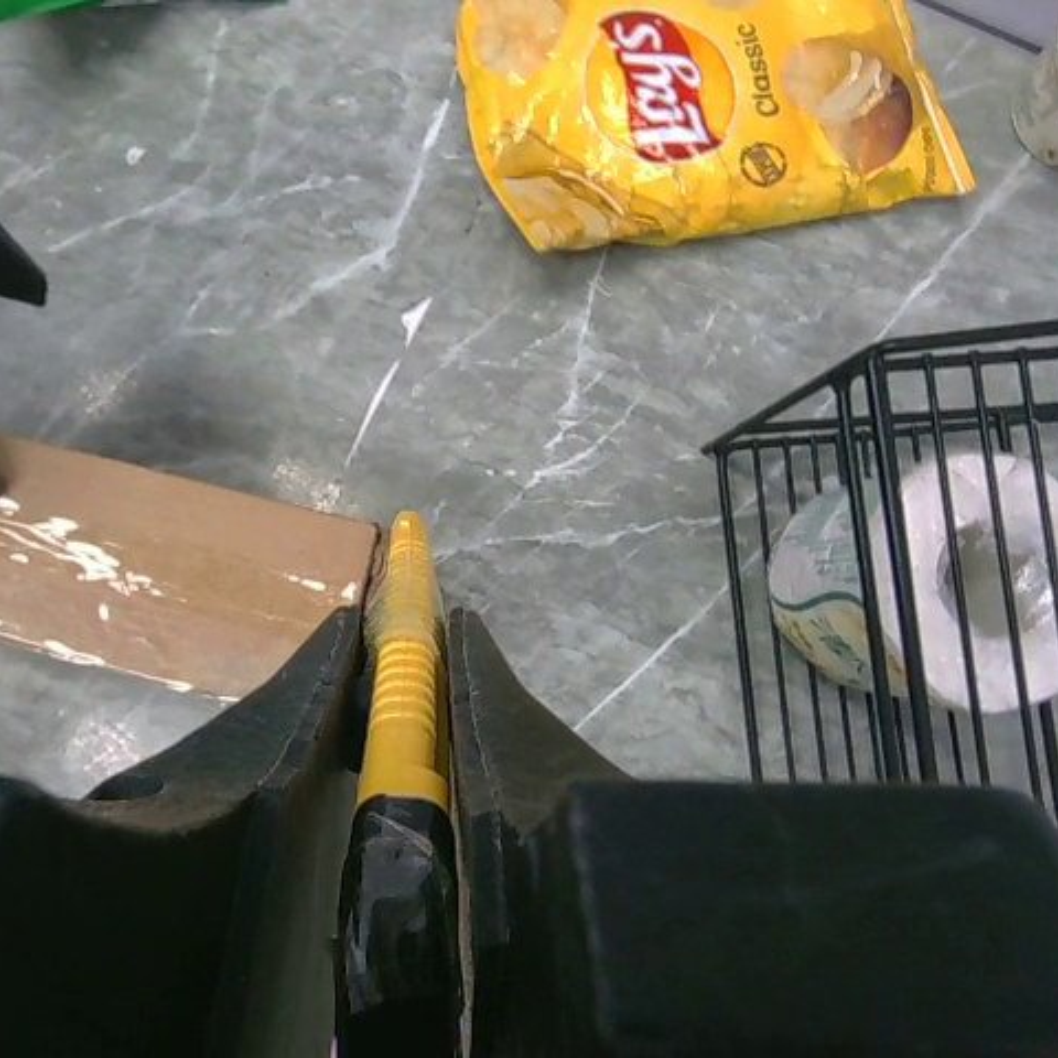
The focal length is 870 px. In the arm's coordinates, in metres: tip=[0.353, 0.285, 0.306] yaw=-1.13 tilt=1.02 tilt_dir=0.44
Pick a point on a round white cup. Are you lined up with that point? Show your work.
Round white cup: at (948, 585)
Going straight down, the gripper lands at: (404, 631)
Offset right in the image ≈ 0.200 m
Offset up in the image ≈ 0.023 m
Image right, in the arm's axes = (cos(yaw), sin(yaw)) = (cos(-1.13), sin(-1.13)) = (0.427, -0.904)
Image up, in the arm's axes = (-sin(yaw), cos(yaw)) = (0.904, 0.427)
Move = offset right · image right + offset up · image up = 0.200 · (0.427, -0.904) + 0.023 · (0.904, 0.427) = (0.106, -0.171) m
New position = tip + move = (0.353, 0.285) + (0.106, -0.171) = (0.459, 0.114) m
Distance to move = √(0.106² + (-0.171)²) = 0.201 m
Lined up (within 0.02 m)? 0.201 ≥ 0.02, so no
